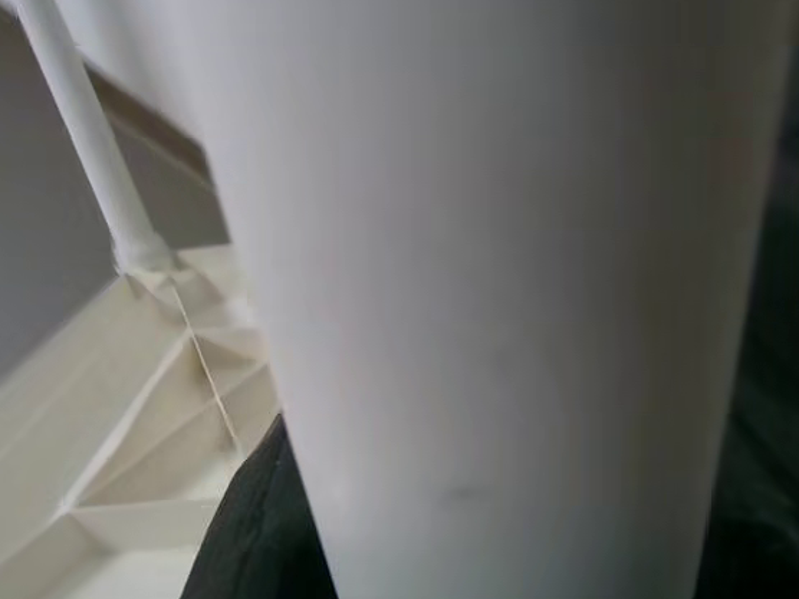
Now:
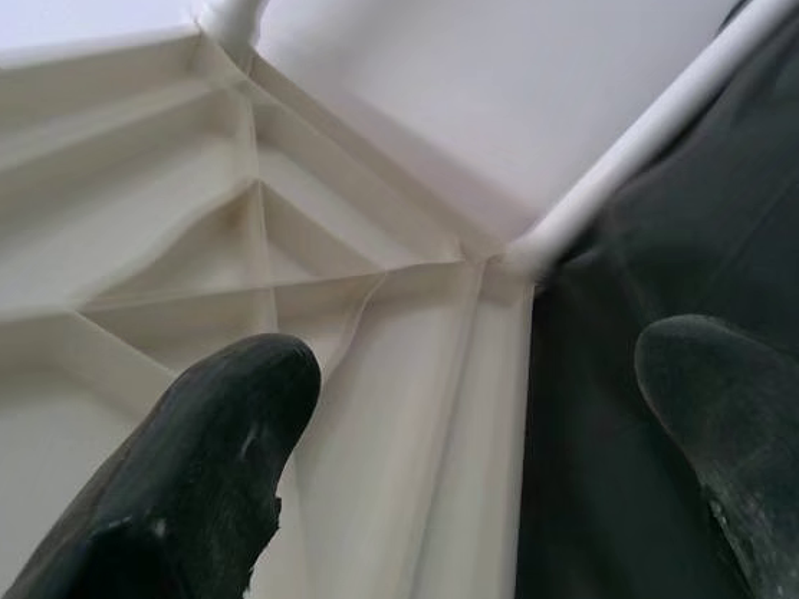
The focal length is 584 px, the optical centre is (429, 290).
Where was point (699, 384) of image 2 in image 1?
on the gripper
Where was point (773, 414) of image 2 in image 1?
on the gripper
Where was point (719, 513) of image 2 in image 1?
on the gripper
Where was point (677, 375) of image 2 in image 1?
on the gripper
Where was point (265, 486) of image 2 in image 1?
on the gripper
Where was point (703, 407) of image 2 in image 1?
on the gripper
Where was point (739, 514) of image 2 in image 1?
on the gripper
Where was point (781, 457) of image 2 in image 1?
on the gripper
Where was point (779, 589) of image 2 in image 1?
on the gripper
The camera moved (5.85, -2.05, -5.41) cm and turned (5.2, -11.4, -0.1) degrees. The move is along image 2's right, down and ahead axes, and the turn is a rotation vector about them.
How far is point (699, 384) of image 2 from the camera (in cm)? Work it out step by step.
Match in image 1: it moves with the camera, so can't triangulate
Depth ~ 8.6 cm
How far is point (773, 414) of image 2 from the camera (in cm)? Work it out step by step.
Match in image 1: it moves with the camera, so can't triangulate
Depth ~ 7.2 cm
